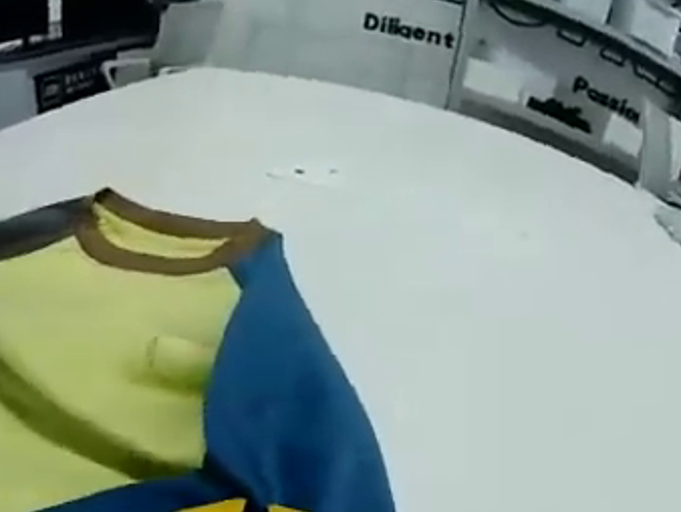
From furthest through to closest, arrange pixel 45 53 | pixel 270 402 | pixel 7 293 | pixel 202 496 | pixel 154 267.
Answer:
1. pixel 45 53
2. pixel 154 267
3. pixel 7 293
4. pixel 270 402
5. pixel 202 496

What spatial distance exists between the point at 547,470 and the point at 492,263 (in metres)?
0.190

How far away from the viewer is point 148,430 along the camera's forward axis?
147 mm

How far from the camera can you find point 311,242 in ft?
1.012

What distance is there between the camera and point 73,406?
14.3 centimetres

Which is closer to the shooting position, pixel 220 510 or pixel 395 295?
pixel 220 510

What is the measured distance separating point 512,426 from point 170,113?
1.907 feet

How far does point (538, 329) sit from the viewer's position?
0.898 ft

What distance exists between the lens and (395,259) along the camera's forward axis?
12.25 inches

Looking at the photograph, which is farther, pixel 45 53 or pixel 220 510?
pixel 45 53

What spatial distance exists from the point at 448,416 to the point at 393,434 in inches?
1.28

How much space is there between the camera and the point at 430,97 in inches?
95.30

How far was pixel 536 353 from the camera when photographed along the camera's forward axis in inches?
9.84

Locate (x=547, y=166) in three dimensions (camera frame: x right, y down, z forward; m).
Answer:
(0.378, -0.167, 0.695)

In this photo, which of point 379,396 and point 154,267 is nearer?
point 379,396

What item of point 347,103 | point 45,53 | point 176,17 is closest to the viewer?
point 347,103

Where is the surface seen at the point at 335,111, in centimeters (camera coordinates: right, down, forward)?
(-0.1, -24.2, 69.0)

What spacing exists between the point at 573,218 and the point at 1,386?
1.926 feet

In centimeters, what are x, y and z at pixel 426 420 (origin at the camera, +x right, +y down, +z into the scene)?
(4.4, 7.7, 19.1)

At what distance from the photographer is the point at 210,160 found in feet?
1.378

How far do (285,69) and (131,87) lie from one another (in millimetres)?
432

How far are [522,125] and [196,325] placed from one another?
2207mm

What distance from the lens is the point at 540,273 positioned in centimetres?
34.3
